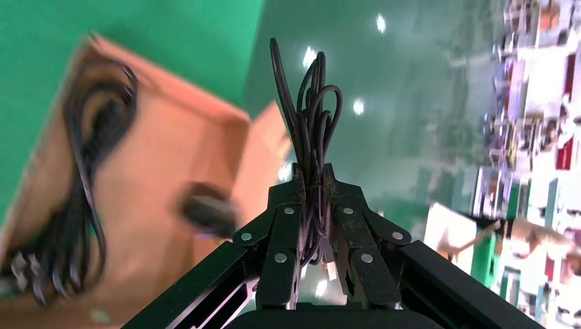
the mouse at x=209, y=212 camera depth:
36.8 cm
the surface at x=242, y=83 camera depth:
40.0 cm
the surface at x=76, y=118 camera depth:
26.5 cm
the surface at x=51, y=295 camera depth:
26.7 cm
the surface at x=210, y=75 camera depth:
36.3 cm
